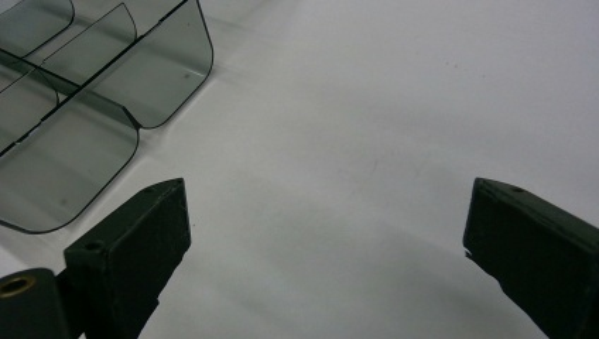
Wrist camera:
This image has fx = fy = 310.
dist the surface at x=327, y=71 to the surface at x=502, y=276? 131 mm
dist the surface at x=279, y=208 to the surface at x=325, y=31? 120 mm
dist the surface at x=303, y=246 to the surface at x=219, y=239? 35 mm
